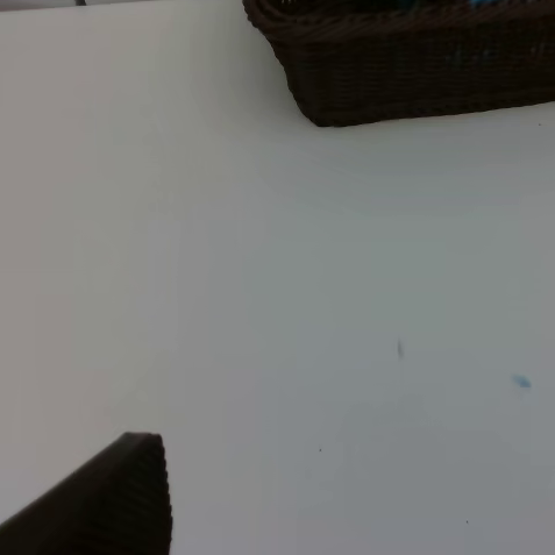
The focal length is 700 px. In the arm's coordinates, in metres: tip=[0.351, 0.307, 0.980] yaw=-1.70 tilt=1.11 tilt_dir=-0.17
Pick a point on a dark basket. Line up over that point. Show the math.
Dark basket: pixel (453, 66)
Where the gripper would land: below the picture
Offset right in the picture ≈ 0.067 m
Offset up in the picture ≈ 0.393 m
Picture right, in the arm's axes = (cos(yaw), sin(yaw)) = (cos(-1.70), sin(-1.70)) = (-0.129, -0.992)
Picture up, in the arm's axes = (-sin(yaw), cos(yaw)) = (0.992, -0.129)
Move = offset right · picture right + offset up · picture up = 0.067 · (-0.129, -0.992) + 0.393 · (0.992, -0.129) = (0.381, -0.117) m
Target = tip + move = (0.351, 0.307) + (0.381, -0.117) = (0.732, 0.190) m
Length of the move = √(0.381² + (-0.117)²) = 0.399 m
Lined up before the move (within 0.02 m)? 0.399 ≥ 0.02, so no
